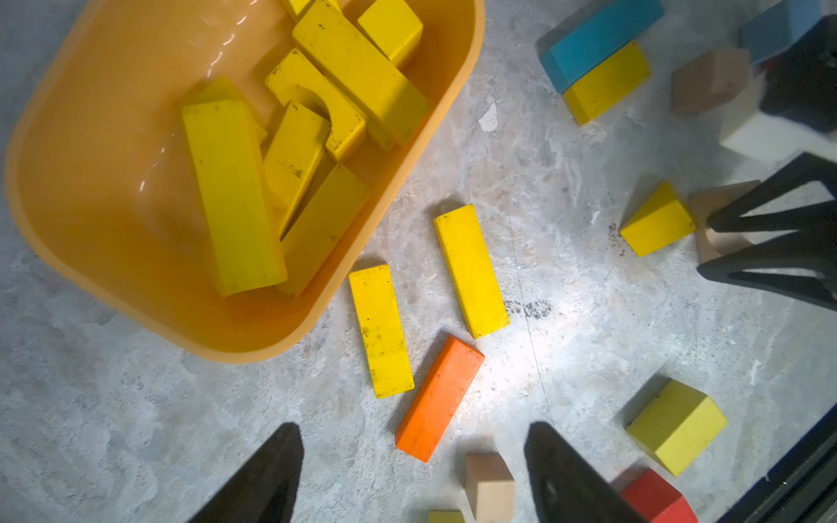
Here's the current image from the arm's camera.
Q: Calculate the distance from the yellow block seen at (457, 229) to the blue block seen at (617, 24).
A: 0.183 m
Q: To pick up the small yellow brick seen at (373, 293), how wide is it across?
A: 0.029 m
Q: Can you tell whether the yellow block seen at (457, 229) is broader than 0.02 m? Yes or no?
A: Yes
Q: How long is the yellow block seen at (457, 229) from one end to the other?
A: 0.089 m
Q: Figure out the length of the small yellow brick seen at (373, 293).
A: 0.089 m
